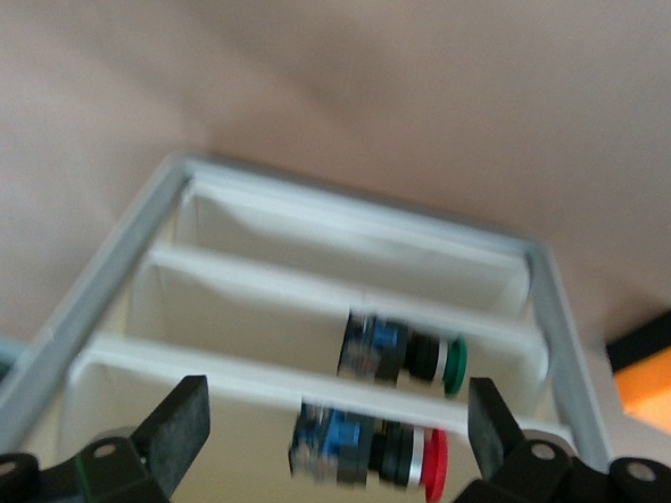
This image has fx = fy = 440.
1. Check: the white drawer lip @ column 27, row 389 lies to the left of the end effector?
Yes.
